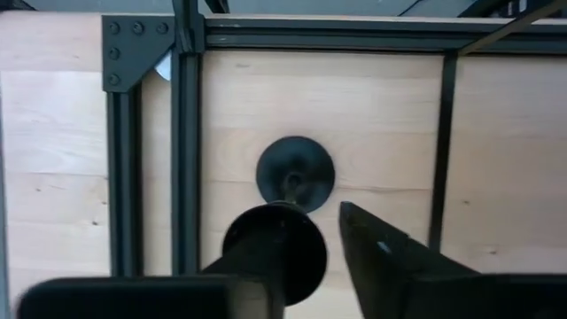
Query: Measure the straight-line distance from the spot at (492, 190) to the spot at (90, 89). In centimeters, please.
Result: Roughly 35.7 cm in a straight line.
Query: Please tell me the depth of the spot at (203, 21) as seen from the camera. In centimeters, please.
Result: The spot at (203, 21) sits about 21.9 cm away.
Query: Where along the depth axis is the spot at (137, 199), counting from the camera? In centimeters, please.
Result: Somewhere near 24.7 cm.
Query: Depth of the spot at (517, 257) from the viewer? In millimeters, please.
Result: Roughly 245 mm from the viewpoint.
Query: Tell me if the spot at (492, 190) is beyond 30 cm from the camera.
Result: No
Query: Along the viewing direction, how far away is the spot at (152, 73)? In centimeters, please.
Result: About 24.1 cm from the camera.
